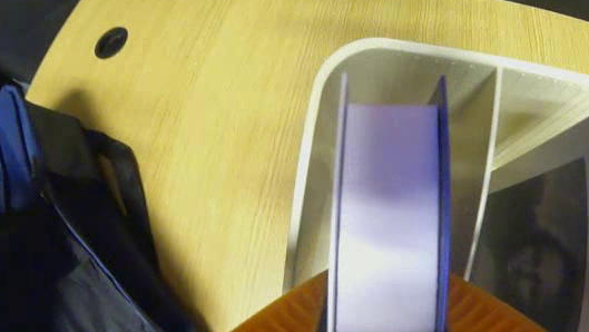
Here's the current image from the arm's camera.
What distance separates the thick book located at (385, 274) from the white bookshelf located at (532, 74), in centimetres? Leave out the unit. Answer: 12.1
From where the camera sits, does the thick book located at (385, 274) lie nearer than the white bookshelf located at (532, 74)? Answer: yes
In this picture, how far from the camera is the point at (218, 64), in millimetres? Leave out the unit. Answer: 366
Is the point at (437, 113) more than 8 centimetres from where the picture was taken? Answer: yes
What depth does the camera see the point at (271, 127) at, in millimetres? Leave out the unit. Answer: 339
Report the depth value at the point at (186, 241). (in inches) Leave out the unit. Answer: 13.1
